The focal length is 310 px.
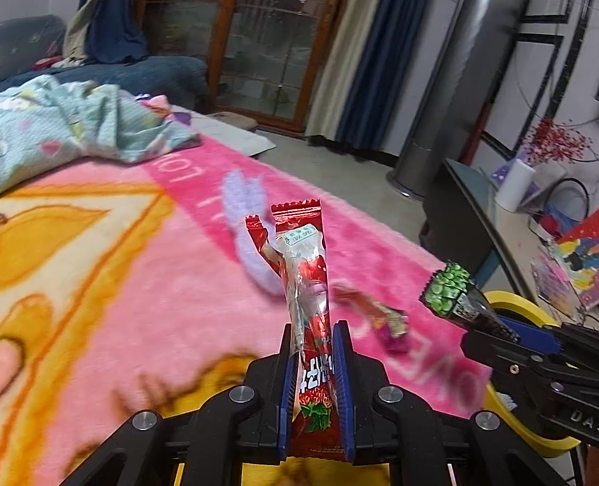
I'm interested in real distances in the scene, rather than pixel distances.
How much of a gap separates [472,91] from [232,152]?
1.739 meters

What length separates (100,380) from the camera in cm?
16.0

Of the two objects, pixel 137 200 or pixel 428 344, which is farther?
pixel 137 200

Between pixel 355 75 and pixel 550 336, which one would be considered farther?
pixel 355 75

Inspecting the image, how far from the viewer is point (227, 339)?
8.44 inches

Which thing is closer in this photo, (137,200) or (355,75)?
(137,200)

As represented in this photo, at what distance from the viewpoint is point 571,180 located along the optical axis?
88.4cm

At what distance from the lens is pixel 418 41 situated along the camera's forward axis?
5.640ft

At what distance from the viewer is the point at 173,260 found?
0.263 meters

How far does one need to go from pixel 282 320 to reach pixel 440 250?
44.02 inches

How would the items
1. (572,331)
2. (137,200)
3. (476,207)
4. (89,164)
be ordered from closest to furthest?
(572,331) < (137,200) < (89,164) < (476,207)

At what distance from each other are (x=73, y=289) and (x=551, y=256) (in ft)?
3.860

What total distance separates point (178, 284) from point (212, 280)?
29mm

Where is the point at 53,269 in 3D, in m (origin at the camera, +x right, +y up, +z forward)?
(-0.217, -0.020, 0.214)

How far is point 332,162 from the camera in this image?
2.076 metres

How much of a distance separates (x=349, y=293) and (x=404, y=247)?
0.140 metres

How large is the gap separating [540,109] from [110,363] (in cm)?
182.1

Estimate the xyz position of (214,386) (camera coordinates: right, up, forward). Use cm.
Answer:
(-5.6, -9.1, 18.1)

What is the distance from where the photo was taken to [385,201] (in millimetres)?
1812

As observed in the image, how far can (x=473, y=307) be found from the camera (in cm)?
15.6

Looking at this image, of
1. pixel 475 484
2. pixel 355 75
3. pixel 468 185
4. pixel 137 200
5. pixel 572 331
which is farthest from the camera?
pixel 355 75

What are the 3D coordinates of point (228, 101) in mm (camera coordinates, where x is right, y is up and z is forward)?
(-602, 1201, 2428)

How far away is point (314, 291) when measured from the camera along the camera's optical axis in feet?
0.379
